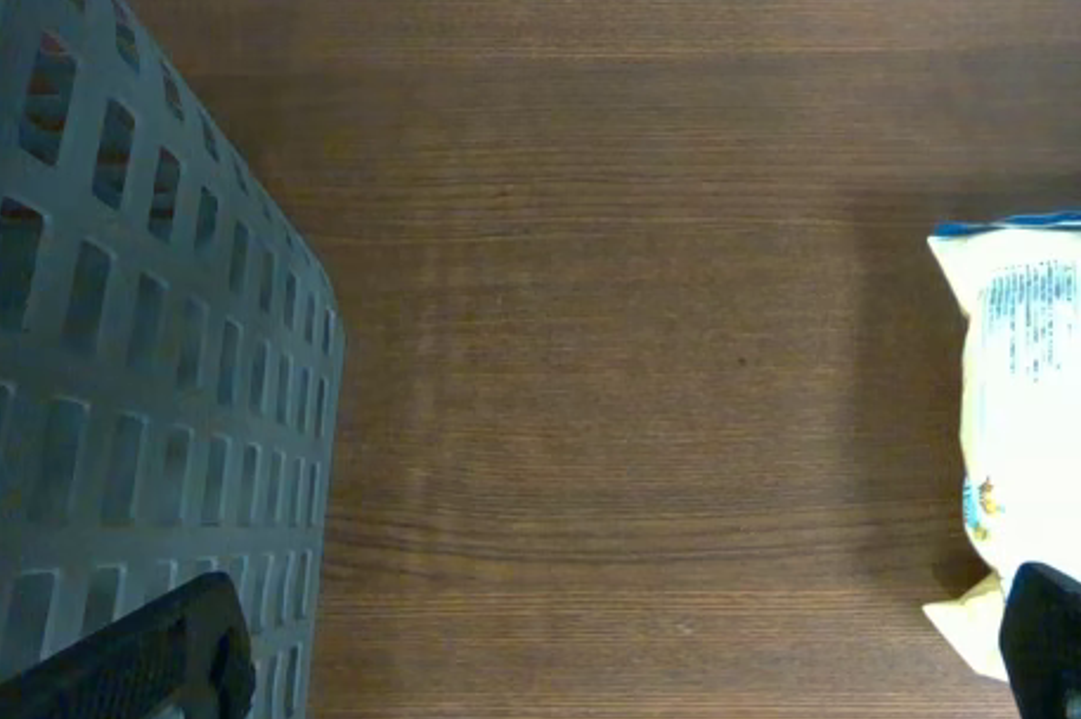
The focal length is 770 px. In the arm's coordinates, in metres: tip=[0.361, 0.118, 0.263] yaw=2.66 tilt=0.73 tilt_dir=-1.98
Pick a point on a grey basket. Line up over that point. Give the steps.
Grey basket: pixel (109, 360)
Spot straight below the gripper: (658, 569)
Error right in the picture ≈ -0.122 m
Error up in the picture ≈ 0.048 m
Picture right, in the arm's axes = (cos(yaw), sin(yaw)) = (cos(2.66), sin(2.66)) = (-0.886, 0.463)
Picture up, in the arm's axes = (-sin(yaw), cos(yaw)) = (-0.463, -0.886)
Move = error right × picture right + error up × picture up = -0.122 × (-0.886, 0.463) + 0.048 × (-0.463, -0.886) = (0.086, -0.099) m
Target = tip + move = (0.361, 0.118) + (0.086, -0.099) = (0.447, 0.019) m
Distance to move = √(0.086² + (-0.099)²) = 0.131 m
Lined up before the move (within 0.02 m)? 0.131 ≥ 0.02, so no
